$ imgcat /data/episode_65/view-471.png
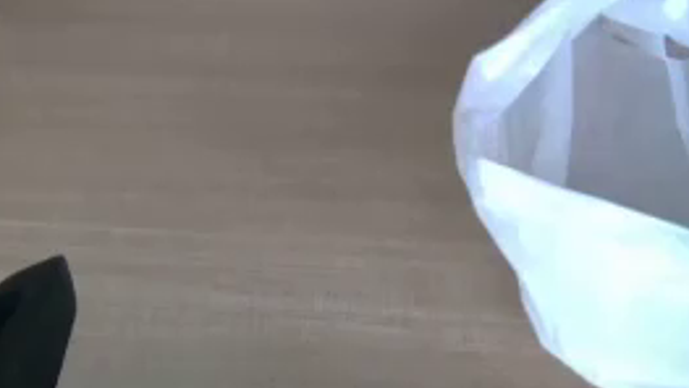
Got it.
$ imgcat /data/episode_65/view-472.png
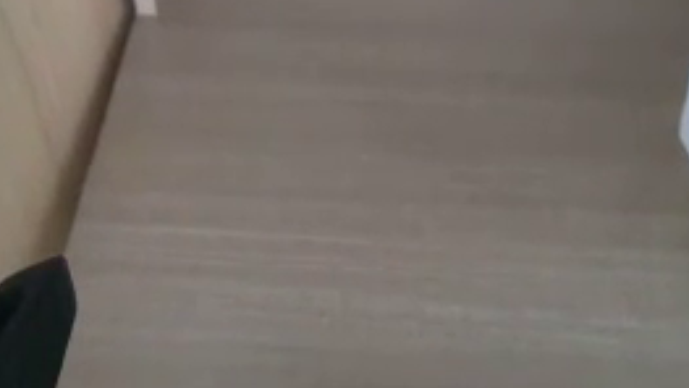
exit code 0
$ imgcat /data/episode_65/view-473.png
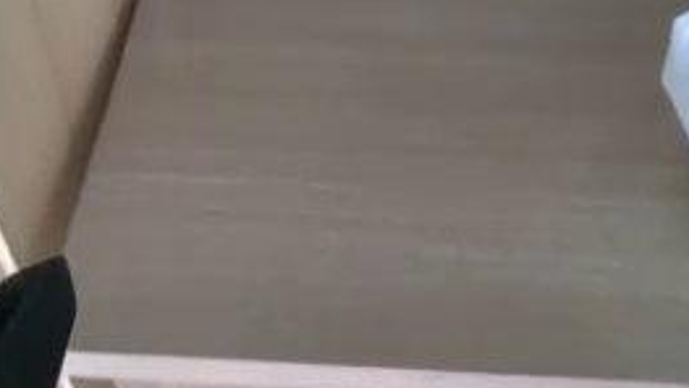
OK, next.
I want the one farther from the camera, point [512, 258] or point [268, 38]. point [268, 38]
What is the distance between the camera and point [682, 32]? about 52.6 centimeters
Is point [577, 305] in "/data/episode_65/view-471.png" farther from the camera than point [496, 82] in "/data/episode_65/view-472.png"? no
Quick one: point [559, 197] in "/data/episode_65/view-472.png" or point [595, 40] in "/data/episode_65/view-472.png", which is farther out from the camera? point [595, 40] in "/data/episode_65/view-472.png"
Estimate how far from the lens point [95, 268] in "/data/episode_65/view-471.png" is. about 50.1 centimeters
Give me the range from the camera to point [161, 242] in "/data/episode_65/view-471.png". about 51.5 centimeters
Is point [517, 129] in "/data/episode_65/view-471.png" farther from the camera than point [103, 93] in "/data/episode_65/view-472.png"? no
